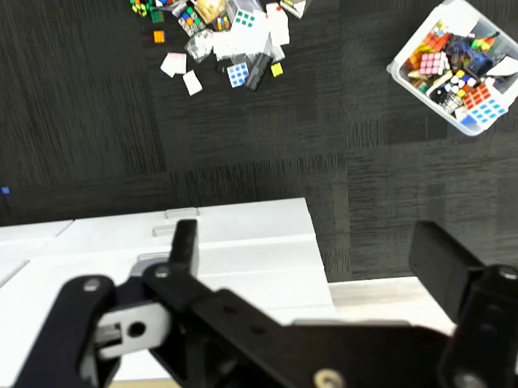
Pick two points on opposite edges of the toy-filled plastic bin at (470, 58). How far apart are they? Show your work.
Actual size ≈ 32.7 cm
Edge pixels: (417, 30), (510, 104)
Size in pixels = √((510 - 417)² + (104 - 30)²) = 119 px
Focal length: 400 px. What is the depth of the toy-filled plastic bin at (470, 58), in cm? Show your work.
Depth = focal length × actual size / size in pixels = 400 × 32.7 / 119 = 109.9 cm
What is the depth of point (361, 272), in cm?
146.5
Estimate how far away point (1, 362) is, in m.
0.700
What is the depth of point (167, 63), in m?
1.264
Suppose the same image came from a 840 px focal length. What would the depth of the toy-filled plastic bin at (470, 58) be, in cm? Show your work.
Depth = focal length × actual size / size in pixels = 840 × 32.7 / 119 = 230.8 cm
